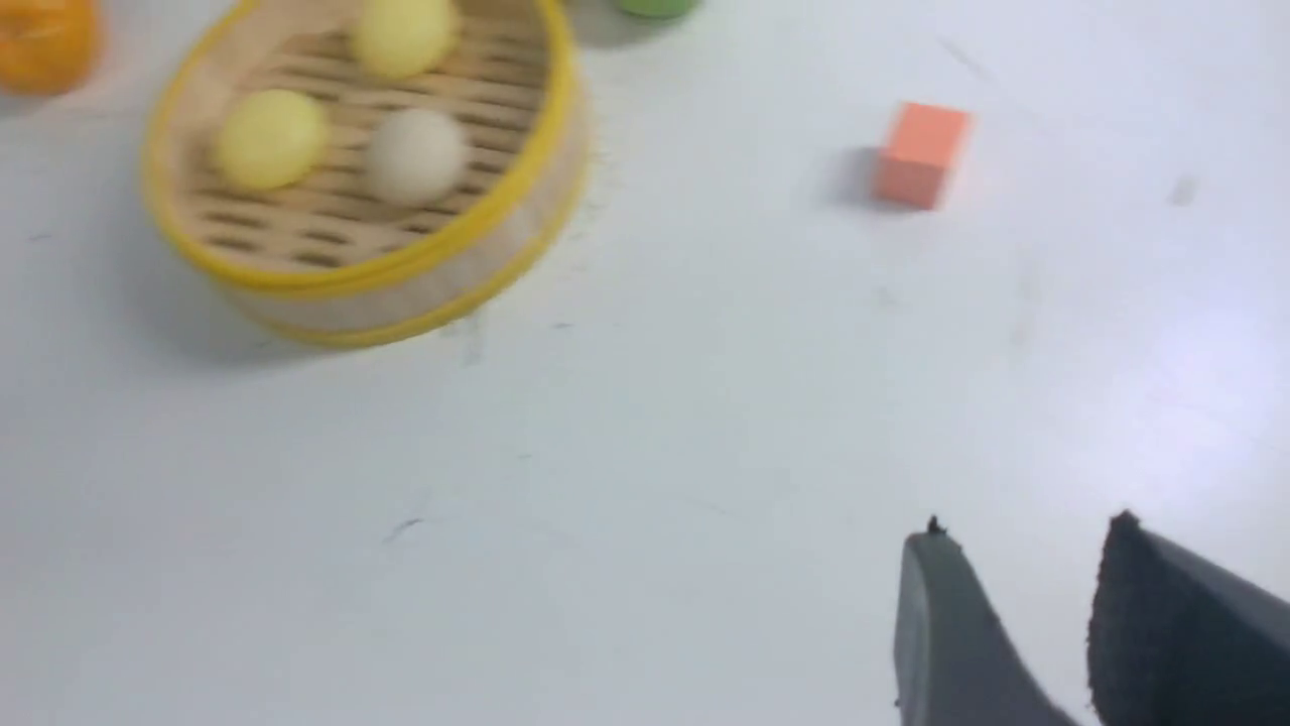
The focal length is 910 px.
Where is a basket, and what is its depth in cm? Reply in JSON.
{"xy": [402, 290], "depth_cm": 45.3}
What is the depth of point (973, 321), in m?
0.44
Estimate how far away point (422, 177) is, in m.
0.46
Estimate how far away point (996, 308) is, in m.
0.44
